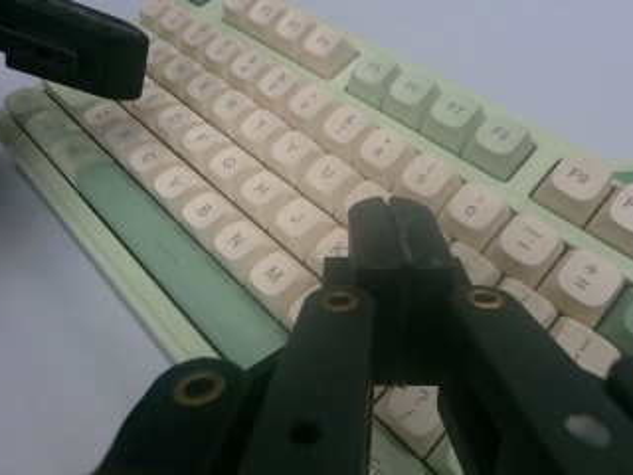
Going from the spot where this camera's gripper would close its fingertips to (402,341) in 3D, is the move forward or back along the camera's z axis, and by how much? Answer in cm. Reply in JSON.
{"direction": "back", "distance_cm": 3.0}

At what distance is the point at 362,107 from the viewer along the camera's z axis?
0.168m

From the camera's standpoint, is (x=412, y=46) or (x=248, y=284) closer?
(x=248, y=284)

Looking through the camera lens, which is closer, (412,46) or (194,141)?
(194,141)

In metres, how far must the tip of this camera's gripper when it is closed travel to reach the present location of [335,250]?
0.028

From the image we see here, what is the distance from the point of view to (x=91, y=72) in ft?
0.495

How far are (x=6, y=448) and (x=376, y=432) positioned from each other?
12.9 centimetres

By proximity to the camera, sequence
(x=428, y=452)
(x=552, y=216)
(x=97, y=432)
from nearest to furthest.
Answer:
(x=428, y=452), (x=552, y=216), (x=97, y=432)

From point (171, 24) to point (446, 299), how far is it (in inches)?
7.80

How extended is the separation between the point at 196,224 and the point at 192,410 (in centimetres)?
10.1

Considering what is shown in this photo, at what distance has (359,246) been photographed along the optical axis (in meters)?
0.087

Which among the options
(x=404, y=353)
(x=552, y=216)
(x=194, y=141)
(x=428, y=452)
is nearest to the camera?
(x=404, y=353)

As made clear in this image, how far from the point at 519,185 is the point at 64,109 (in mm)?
196

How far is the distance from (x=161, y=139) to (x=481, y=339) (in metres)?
0.160

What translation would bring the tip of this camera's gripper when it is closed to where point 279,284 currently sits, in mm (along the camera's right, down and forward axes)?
(-30, 8, 22)

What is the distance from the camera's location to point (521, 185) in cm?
13.8

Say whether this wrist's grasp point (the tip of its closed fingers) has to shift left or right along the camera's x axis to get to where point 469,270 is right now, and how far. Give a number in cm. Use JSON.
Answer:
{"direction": "right", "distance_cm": 2.6}

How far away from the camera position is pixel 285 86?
0.173 m

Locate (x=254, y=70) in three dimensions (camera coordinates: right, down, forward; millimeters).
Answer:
(-26, -70, 182)

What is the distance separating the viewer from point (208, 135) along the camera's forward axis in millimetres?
172

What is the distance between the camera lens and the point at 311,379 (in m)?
0.057

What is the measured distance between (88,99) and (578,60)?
0.762ft

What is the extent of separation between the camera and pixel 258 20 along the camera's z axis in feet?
0.642

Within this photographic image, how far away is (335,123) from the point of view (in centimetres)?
15.8

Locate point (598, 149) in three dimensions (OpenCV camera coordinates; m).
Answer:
(0.122, -0.038, 0.175)

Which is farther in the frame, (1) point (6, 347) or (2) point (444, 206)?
(1) point (6, 347)

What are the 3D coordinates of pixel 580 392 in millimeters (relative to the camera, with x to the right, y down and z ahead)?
(33, 19, 50)
